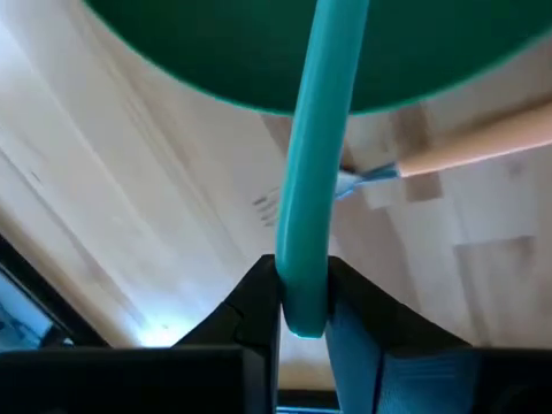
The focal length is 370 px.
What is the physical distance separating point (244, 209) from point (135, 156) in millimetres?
87

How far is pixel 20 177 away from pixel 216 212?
0.180 metres

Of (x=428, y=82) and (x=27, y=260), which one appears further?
(x=27, y=260)

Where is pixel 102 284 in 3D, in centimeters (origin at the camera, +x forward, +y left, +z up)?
(38.2, 17.9, -8.0)

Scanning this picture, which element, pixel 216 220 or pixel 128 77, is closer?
pixel 128 77

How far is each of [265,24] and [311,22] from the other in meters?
0.022

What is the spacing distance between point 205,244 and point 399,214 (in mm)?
154

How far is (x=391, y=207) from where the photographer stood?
0.238m

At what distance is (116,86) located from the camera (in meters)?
0.236

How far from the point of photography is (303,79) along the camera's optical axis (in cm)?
8.1

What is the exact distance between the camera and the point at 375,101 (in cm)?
16.5

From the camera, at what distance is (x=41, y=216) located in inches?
13.34

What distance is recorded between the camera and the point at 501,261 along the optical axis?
9.51 inches

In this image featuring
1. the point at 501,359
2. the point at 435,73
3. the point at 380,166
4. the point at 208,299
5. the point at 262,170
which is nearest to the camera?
the point at 501,359

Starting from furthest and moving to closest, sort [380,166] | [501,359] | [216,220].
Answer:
[216,220], [380,166], [501,359]

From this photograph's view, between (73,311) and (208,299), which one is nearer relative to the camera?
(208,299)

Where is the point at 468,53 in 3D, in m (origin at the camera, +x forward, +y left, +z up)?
(0.148, -0.077, 0.061)

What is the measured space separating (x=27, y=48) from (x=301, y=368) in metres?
0.359

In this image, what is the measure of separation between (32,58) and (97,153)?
0.072 m

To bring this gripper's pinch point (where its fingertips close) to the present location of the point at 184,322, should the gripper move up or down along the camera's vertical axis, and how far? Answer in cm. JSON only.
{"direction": "down", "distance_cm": 10.1}

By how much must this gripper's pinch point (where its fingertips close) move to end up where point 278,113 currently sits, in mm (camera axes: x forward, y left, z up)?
(69, 8, 65)

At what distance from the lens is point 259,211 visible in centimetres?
26.8

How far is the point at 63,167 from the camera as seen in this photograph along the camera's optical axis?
0.960ft

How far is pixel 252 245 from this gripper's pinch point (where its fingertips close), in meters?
0.185

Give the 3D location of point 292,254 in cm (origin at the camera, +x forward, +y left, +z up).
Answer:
(8.5, -0.4, -1.1)

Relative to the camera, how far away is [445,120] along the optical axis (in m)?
0.197

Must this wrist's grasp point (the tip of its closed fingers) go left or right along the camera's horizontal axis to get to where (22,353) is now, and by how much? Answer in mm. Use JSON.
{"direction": "left", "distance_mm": 33}
